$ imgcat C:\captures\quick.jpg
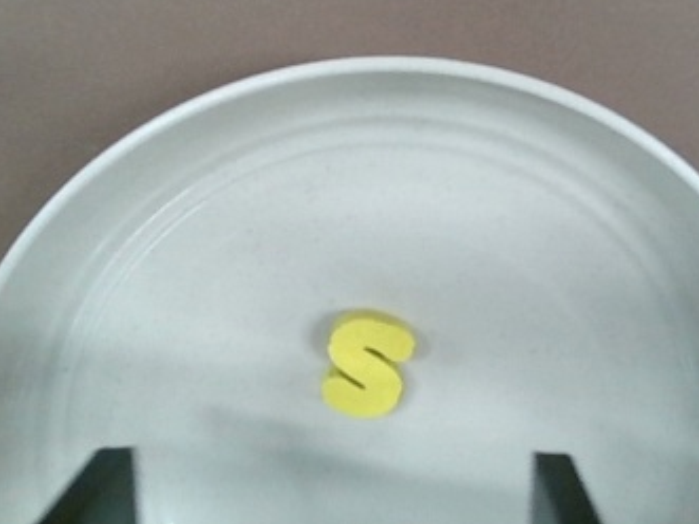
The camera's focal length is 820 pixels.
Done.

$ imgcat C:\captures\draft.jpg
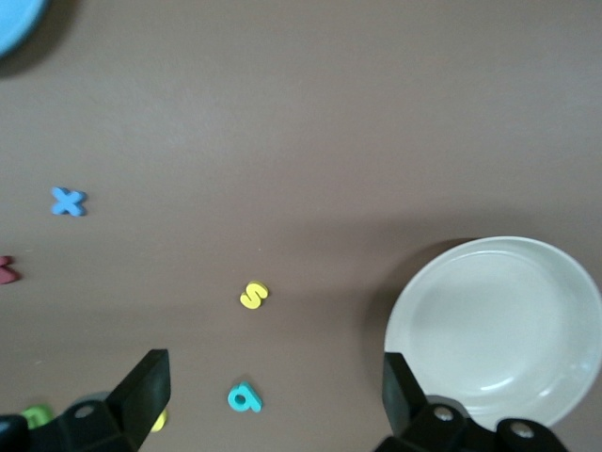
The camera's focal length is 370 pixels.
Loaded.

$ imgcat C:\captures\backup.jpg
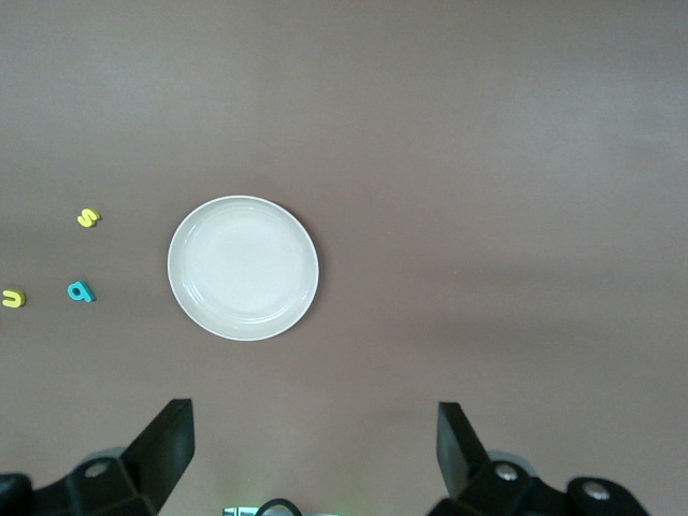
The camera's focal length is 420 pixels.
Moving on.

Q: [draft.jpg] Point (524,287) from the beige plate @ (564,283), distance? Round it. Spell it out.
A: Three centimetres
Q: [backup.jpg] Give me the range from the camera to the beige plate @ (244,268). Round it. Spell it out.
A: Fifty-seven centimetres
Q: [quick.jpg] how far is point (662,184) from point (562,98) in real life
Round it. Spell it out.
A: Three centimetres
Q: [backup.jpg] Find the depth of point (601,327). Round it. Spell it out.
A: Fifty-nine centimetres
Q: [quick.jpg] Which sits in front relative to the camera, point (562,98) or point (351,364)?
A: Point (562,98)
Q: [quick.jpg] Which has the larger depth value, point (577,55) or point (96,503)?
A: Point (577,55)
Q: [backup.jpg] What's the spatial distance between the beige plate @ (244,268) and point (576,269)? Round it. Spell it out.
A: Forty-six centimetres
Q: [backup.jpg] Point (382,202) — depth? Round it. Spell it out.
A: Fifty-five centimetres
